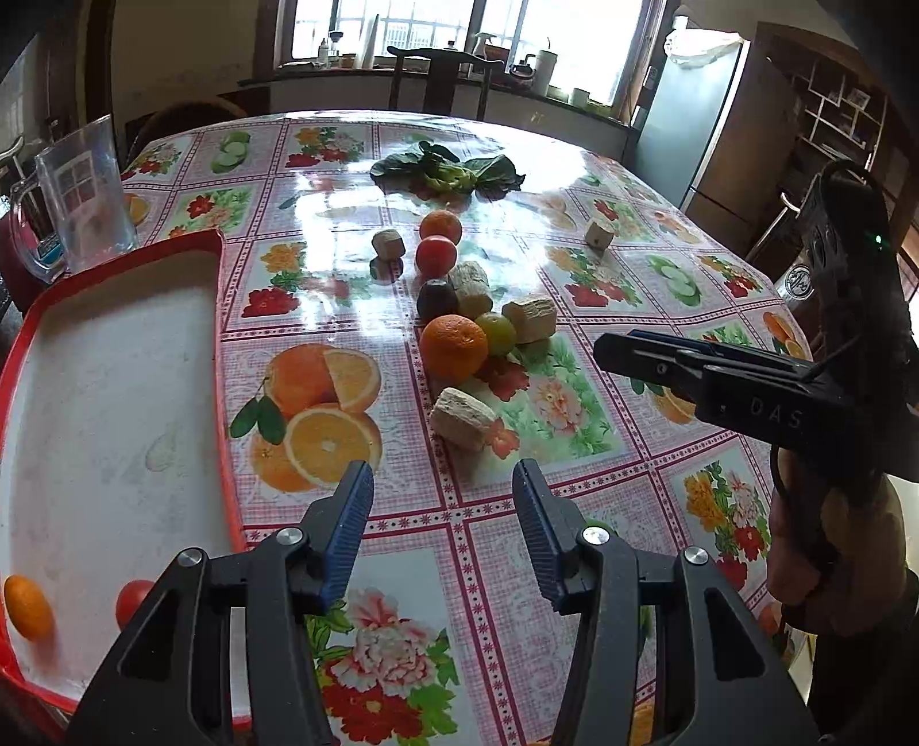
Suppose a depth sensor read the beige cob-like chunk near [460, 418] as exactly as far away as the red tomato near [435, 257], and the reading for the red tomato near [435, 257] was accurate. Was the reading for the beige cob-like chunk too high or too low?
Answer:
Too high
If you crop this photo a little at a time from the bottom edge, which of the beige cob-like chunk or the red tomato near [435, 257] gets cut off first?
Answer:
The beige cob-like chunk
